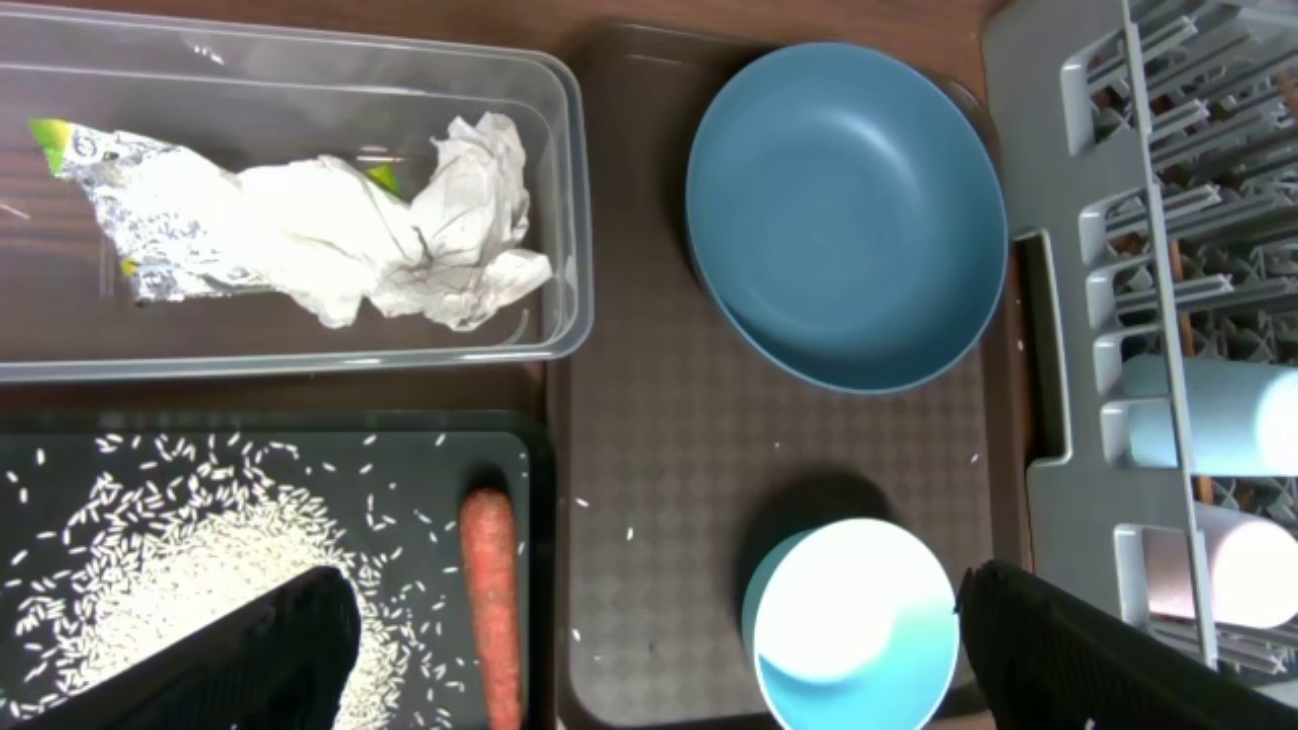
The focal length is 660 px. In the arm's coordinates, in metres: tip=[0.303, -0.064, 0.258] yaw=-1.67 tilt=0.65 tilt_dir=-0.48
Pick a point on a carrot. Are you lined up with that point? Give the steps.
Carrot: at (483, 514)
Where the gripper would land if it went straight down: (512, 499)
Error right in the picture ≈ -0.014 m
Error up in the picture ≈ -0.006 m
Picture right, in the arm's axes = (cos(yaw), sin(yaw)) = (cos(-1.67), sin(-1.67)) = (-0.099, -0.995)
Picture up, in the arm's axes = (-sin(yaw), cos(yaw)) = (0.995, -0.099)
Move = error right × picture right + error up × picture up = -0.014 × (-0.099, -0.995) + (-0.006) × (0.995, -0.099) = (-0.005, 0.015) m
Goal = tip + move = (0.303, -0.064) + (-0.005, 0.015) = (0.298, -0.049) m
Distance to move = √((-0.005)² + 0.015²) = 0.016 m
Lined up (within 0.02 m)? 0.016 < 0.02, so yes
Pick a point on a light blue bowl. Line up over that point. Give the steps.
Light blue bowl: at (844, 205)
Where the gripper would land if it went straight down: (512, 499)
Error right in the picture ≈ 0.202 m
Error up in the picture ≈ 0.185 m
Picture right, in the arm's axes = (cos(yaw), sin(yaw)) = (cos(-1.67), sin(-1.67)) = (-0.099, -0.995)
Picture up, in the arm's axes = (-sin(yaw), cos(yaw)) = (0.995, -0.099)
Move = error right × picture right + error up × picture up = 0.202 × (-0.099, -0.995) + 0.185 × (0.995, -0.099) = (0.164, -0.219) m
Goal = tip + move = (0.303, -0.064) + (0.164, -0.219) = (0.467, -0.283) m
Distance to move = √(0.164² + (-0.219)²) = 0.274 m
Already lined up (within 0.02 m)? 0.274 ≥ 0.02, so no
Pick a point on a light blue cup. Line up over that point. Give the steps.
Light blue cup: at (848, 599)
Where the gripper would land if it went straight down: (512, 499)
Error right in the picture ≈ 0.200 m
Error up in the picture ≈ -0.059 m
Picture right, in the arm's axes = (cos(yaw), sin(yaw)) = (cos(-1.67), sin(-1.67)) = (-0.099, -0.995)
Picture up, in the arm's axes = (-sin(yaw), cos(yaw)) = (0.995, -0.099)
Move = error right × picture right + error up × picture up = 0.200 × (-0.099, -0.995) + (-0.059) × (0.995, -0.099) = (-0.079, -0.193) m
Goal = tip + move = (0.303, -0.064) + (-0.079, -0.193) = (0.224, -0.257) m
Distance to move = √((-0.079)² + (-0.193)²) = 0.209 m
Already lined up (within 0.02 m)? 0.209 ≥ 0.02, so no
